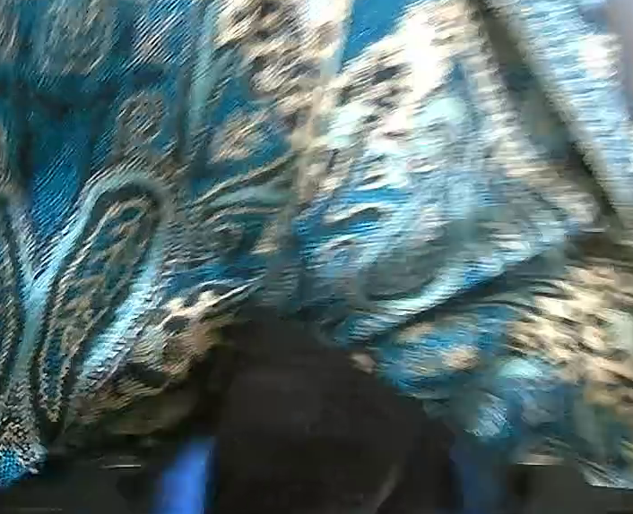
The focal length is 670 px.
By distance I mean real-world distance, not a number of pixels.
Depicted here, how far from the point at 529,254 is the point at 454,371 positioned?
4.4cm

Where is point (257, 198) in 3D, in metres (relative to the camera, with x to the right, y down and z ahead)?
(-0.012, -0.012, 0.140)

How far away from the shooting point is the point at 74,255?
0.12m

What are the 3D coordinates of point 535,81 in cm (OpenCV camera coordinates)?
(6.3, -5.1, 18.1)

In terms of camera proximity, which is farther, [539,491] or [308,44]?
[308,44]

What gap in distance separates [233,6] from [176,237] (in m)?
0.05

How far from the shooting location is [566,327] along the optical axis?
0.17 metres

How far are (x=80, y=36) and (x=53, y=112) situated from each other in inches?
0.60

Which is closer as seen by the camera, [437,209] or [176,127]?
[176,127]

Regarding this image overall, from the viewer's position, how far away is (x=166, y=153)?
0.12 metres

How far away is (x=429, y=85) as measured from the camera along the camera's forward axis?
0.16 meters

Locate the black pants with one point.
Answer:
[313, 423]

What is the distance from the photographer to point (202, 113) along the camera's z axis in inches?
5.01

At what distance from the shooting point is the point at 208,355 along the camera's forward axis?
0.14 meters

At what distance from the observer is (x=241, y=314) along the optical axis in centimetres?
14.5

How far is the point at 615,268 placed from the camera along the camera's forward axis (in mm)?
183

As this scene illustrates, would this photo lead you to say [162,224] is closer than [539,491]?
No
